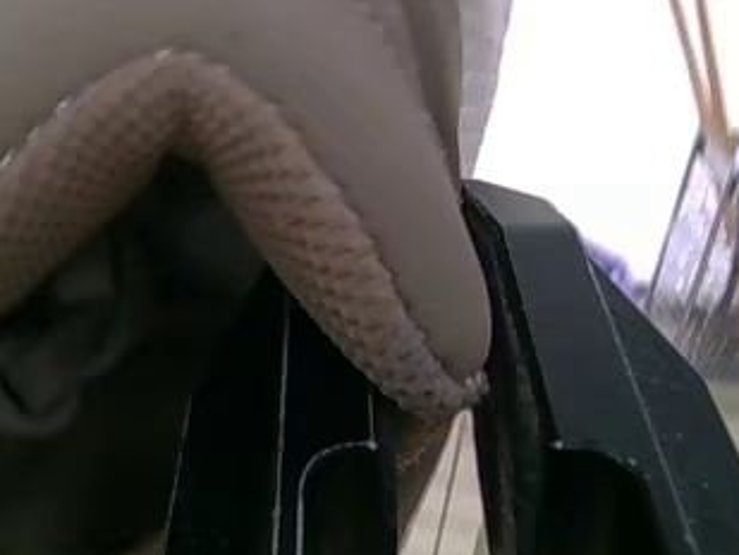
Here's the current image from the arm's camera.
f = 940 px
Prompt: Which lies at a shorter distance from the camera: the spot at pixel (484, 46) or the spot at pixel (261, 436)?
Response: spot at pixel (261, 436)

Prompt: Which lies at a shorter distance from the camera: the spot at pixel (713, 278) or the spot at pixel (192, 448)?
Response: spot at pixel (192, 448)

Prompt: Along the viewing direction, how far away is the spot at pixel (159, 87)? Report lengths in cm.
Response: 5.6

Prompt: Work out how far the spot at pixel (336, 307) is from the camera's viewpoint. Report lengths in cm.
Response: 6.3

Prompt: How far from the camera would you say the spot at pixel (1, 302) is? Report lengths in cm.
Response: 6.2

